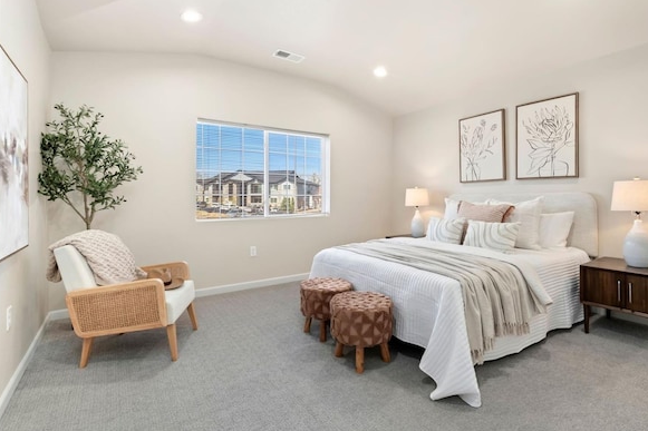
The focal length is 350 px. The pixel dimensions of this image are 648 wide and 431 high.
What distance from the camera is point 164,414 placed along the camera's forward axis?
73.5 inches

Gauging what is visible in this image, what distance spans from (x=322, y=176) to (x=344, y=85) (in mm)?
1310

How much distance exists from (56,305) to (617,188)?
509 centimetres

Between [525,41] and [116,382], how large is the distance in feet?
14.0

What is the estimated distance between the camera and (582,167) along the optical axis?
3343mm

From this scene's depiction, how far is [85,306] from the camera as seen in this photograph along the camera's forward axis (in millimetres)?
2343

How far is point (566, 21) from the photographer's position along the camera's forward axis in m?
2.84

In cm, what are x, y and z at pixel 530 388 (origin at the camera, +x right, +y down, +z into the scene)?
(121, 101, 203)

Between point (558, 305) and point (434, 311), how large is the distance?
4.57 feet

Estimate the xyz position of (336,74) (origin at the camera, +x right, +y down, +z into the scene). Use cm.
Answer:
(16, -183, 443)

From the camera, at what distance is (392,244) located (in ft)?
11.4

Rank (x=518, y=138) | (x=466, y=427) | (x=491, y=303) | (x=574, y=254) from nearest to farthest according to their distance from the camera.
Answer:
(x=466, y=427)
(x=491, y=303)
(x=574, y=254)
(x=518, y=138)

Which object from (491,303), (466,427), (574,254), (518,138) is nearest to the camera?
(466,427)

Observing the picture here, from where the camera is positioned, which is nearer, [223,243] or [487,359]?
[487,359]

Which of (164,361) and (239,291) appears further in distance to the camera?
(239,291)

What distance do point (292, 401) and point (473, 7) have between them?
3.22 meters

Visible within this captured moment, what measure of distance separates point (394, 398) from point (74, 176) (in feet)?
10.5

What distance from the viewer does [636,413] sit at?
1.78 meters

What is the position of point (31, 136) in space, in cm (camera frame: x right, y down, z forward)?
(-220, -60, 265)

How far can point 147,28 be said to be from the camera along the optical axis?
3.16m

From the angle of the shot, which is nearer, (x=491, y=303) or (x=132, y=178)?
(x=491, y=303)

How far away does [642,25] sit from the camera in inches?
107

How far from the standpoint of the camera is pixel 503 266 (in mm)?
2452
